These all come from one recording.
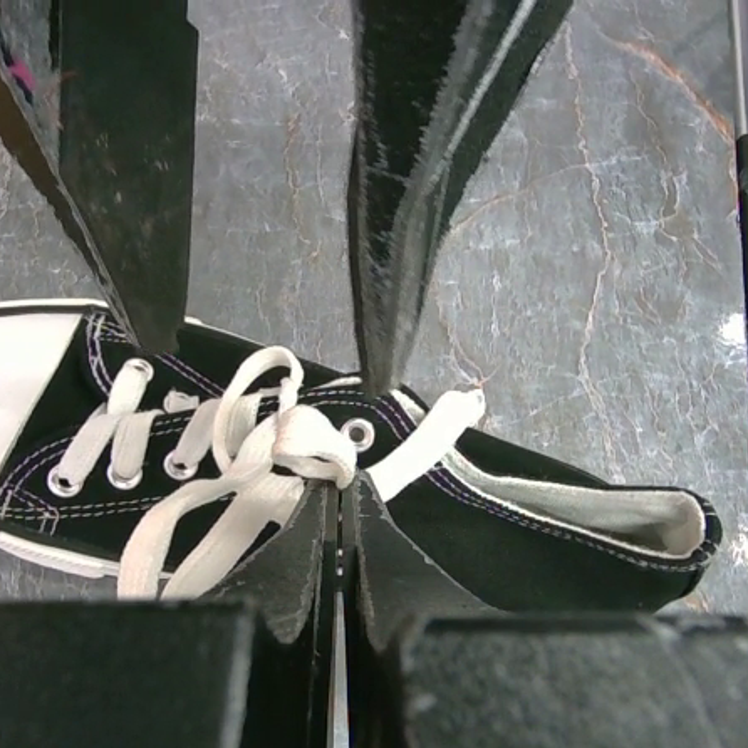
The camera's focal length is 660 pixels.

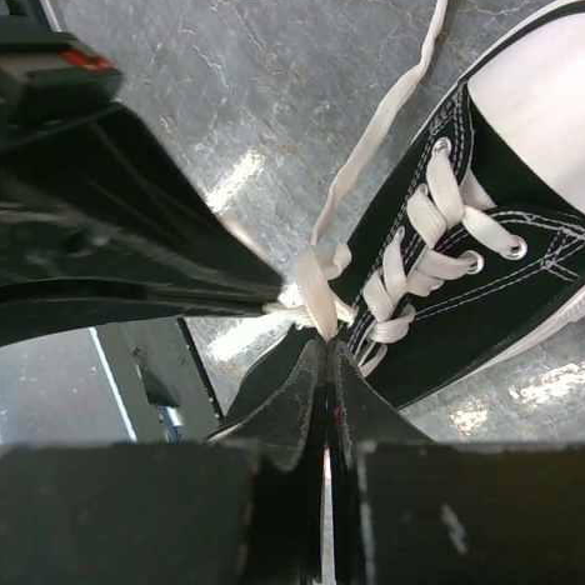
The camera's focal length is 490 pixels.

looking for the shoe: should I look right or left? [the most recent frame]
right
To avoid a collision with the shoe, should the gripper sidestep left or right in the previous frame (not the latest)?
right
